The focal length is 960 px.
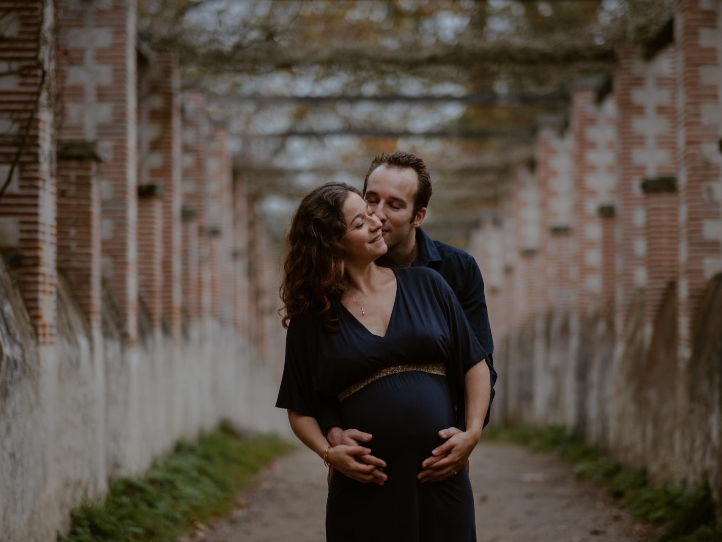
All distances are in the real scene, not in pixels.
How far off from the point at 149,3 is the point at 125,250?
3698 mm

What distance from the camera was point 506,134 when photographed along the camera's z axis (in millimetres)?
20548

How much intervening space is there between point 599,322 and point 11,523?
11076 millimetres

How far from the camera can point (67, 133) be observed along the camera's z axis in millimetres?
11975

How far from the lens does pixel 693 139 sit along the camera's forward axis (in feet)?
36.2

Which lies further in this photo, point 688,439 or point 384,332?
point 688,439

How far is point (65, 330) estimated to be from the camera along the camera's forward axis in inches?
337

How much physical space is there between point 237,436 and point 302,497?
6.20 meters

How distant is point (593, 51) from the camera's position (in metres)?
14.0

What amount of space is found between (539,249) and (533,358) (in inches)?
102

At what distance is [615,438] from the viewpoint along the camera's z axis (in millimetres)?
13504

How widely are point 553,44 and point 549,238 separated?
7716 mm

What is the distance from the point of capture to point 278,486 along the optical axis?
13426mm

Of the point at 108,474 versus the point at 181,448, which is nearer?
the point at 108,474

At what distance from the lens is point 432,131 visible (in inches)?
723

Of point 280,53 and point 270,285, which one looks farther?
point 270,285

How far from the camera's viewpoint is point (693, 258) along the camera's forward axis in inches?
420

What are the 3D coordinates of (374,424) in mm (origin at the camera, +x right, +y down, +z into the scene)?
(55, 605, 3763)

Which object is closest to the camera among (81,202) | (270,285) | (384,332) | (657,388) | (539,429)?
(384,332)

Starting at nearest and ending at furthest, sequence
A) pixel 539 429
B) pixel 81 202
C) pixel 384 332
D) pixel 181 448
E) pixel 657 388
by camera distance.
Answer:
pixel 384 332 < pixel 81 202 < pixel 657 388 < pixel 181 448 < pixel 539 429

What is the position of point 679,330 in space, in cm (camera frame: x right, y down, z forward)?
(356, 67, 1066)

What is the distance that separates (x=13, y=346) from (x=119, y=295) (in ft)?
14.3

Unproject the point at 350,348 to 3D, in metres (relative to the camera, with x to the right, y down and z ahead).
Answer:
(-0.04, 0.30, 3.75)
